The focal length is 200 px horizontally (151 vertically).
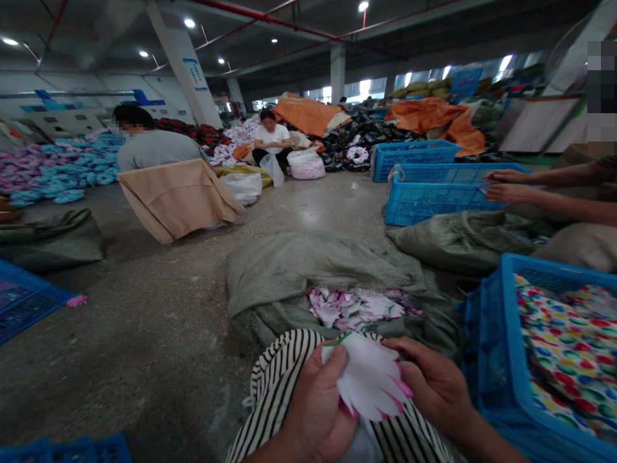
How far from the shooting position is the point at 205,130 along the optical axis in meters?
3.63

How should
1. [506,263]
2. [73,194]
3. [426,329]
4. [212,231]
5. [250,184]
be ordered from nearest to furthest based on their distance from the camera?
[506,263] < [426,329] < [212,231] < [250,184] < [73,194]

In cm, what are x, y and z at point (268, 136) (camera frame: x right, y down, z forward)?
(-47.4, -145.7, 219.4)

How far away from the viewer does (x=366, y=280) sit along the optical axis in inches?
30.78

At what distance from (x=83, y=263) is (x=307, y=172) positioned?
7.011 feet

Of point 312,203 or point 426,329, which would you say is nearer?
point 426,329

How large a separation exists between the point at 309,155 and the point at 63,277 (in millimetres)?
2504

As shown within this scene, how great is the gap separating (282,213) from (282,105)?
102.22 inches

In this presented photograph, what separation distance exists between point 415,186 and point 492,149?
7.868ft

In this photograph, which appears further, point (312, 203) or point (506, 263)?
point (312, 203)

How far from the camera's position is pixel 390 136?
2.71m

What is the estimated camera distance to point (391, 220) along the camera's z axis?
4.692ft

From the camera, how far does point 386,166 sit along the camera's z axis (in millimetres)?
2046

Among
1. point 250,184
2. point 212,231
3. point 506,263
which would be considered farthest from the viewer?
point 250,184

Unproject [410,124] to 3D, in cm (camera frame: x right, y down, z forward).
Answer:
(136.9, -190.9, 266.1)

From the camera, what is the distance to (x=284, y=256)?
2.684 feet

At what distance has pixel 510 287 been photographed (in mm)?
516

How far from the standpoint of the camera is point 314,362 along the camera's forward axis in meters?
0.25

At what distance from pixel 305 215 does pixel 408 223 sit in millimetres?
769

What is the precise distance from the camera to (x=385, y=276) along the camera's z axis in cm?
77.1

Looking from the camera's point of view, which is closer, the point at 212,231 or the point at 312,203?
the point at 212,231

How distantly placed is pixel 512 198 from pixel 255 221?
4.627 feet

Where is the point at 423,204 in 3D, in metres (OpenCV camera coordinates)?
(0.721, -0.229, 1.289)
